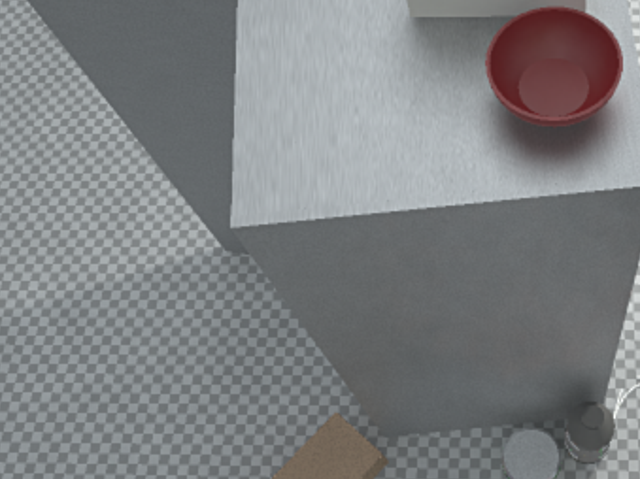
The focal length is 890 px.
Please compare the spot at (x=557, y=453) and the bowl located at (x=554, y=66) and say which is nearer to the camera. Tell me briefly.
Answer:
The bowl located at (x=554, y=66) is closest.
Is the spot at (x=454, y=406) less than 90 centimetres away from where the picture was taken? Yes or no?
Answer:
no
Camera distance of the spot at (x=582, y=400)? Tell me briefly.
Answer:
Roughly 115.9 centimetres from the viewpoint.
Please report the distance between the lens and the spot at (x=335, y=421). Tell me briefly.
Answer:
Roughly 127.5 centimetres from the viewpoint.
